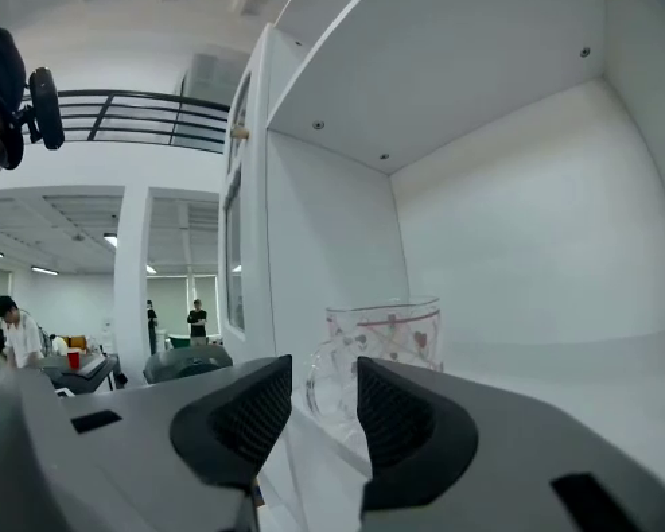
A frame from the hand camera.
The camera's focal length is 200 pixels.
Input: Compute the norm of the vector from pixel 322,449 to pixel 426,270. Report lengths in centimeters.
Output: 27.7 cm
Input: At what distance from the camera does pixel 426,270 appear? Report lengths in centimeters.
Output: 30.4 cm
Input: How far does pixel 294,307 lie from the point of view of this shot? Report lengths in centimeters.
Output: 20.4 cm
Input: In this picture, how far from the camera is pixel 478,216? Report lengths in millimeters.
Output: 238 mm
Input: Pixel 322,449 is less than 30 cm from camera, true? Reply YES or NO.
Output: YES
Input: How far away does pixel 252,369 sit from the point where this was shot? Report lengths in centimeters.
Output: 8.4 cm
